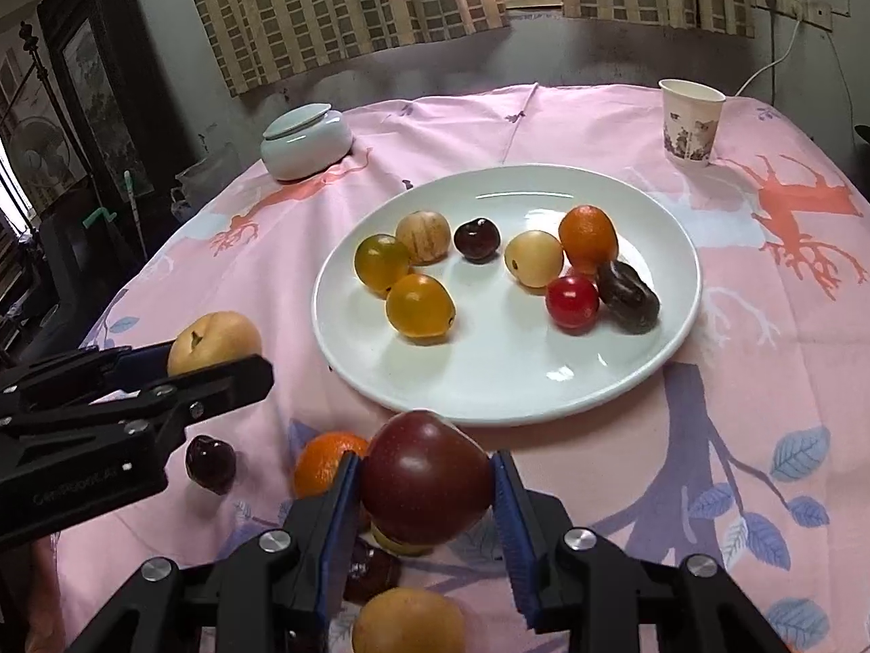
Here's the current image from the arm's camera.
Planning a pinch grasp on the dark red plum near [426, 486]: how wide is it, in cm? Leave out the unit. 3.7
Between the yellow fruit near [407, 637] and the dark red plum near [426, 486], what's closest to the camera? dark red plum
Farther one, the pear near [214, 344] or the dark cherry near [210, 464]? dark cherry
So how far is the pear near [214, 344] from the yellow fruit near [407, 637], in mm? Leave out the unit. 134
